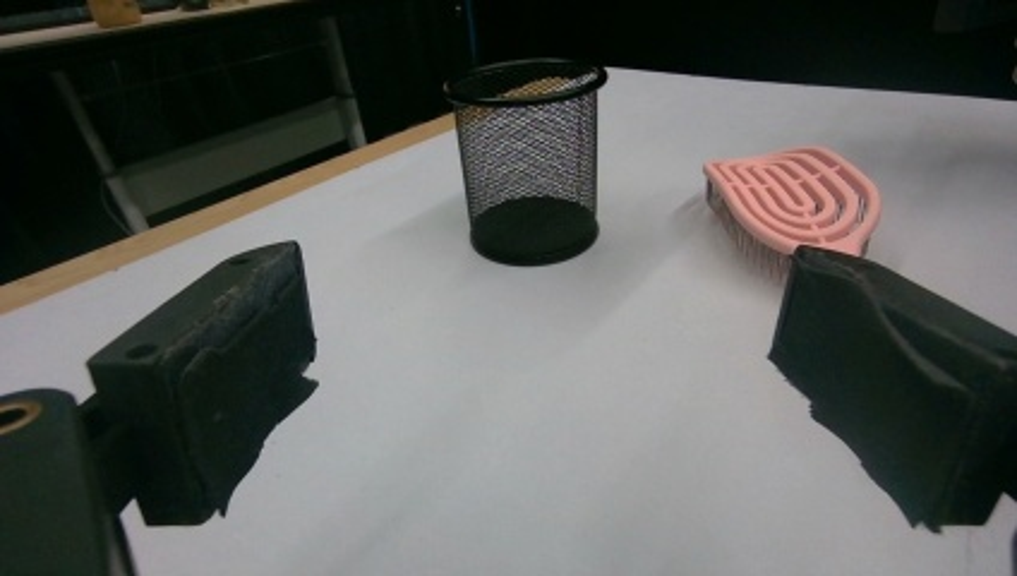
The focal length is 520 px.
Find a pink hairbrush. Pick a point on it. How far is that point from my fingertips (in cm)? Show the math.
Where the fingertips would meet: at (555, 317), depth ≈ 11.2 cm
Pink hairbrush: at (797, 200), depth ≈ 28.1 cm
Ahead = object depth - fingertip depth = 28.1 - 11.2 = 16.9 cm
Right of the fingertips ≈ 14.8 cm
Down from the fingertips ≈ -5.4 cm
Total distance = √(ahead² + right² + down²) = √(16.9² + 14.8² + (-5.4)²) = 23.1 cm
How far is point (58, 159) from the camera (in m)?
1.283
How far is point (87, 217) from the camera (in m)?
1.360
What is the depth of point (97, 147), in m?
1.316
